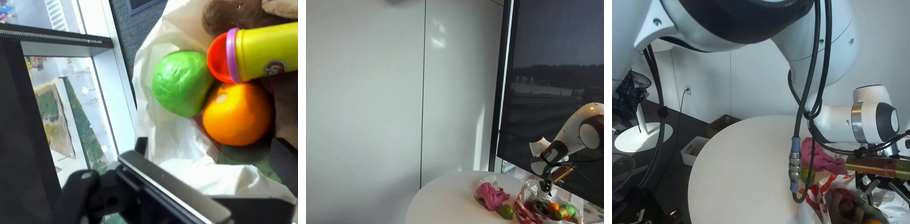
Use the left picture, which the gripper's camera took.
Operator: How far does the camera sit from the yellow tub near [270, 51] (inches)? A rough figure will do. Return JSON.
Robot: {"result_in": 7}
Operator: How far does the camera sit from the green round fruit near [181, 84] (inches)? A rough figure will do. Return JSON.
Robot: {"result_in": 10}
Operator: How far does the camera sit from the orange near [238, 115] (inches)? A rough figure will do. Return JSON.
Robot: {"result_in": 9}
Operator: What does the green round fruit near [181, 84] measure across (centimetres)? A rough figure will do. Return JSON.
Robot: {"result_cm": 7}
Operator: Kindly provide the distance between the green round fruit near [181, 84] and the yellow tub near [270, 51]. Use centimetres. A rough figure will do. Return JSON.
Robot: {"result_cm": 10}
